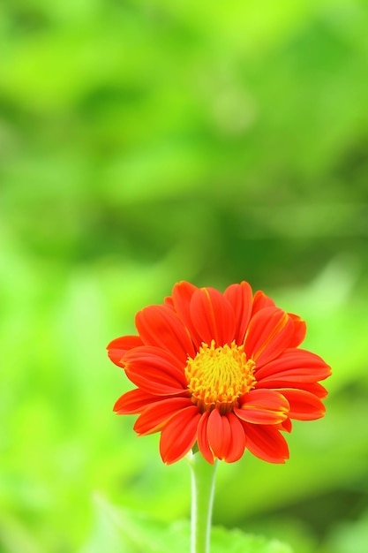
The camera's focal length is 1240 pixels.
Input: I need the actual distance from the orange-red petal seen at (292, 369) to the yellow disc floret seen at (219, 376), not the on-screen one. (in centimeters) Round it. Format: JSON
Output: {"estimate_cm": 2}
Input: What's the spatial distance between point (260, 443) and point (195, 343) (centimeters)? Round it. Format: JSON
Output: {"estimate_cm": 4}
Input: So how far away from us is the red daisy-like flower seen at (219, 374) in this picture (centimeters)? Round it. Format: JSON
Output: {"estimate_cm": 37}
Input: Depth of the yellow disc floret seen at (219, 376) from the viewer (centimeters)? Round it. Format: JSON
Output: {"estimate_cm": 37}
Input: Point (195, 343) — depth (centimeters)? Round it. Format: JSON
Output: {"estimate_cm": 38}
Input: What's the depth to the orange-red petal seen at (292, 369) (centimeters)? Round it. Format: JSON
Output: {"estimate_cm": 36}
